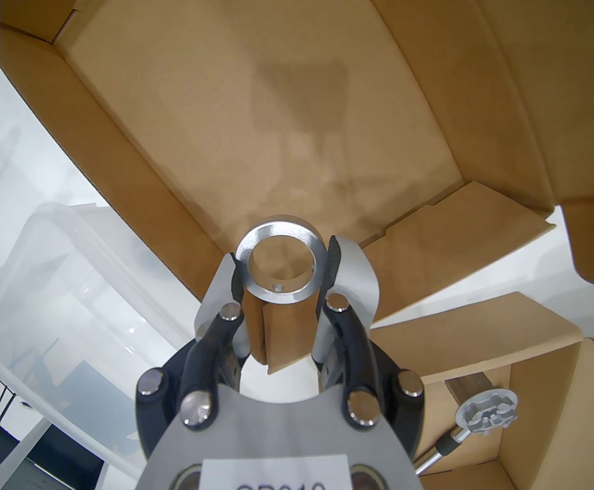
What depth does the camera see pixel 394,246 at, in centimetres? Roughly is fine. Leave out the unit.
18
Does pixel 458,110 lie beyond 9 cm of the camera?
yes
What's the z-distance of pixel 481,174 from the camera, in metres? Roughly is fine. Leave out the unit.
0.15
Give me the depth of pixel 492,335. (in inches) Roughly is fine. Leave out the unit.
7
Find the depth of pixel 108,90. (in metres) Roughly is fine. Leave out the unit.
0.16
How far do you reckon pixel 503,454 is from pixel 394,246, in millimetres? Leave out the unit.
382
